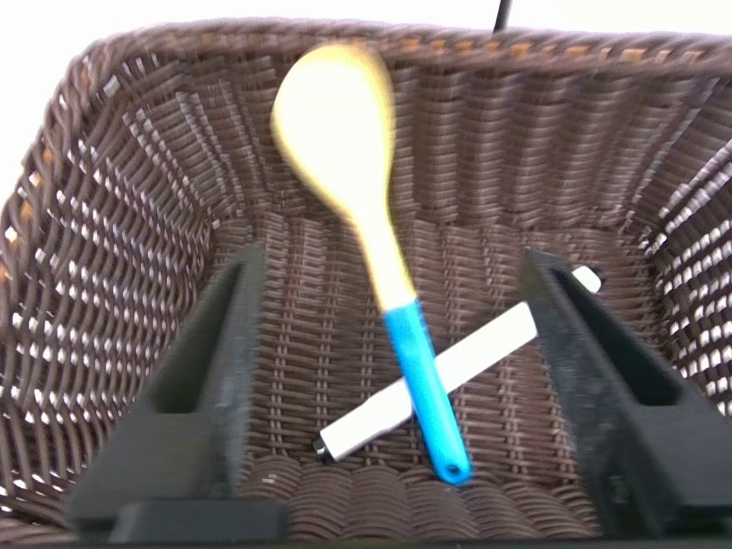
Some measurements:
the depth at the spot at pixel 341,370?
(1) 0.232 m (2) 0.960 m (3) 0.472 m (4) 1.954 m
1
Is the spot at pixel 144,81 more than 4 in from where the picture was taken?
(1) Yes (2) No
1
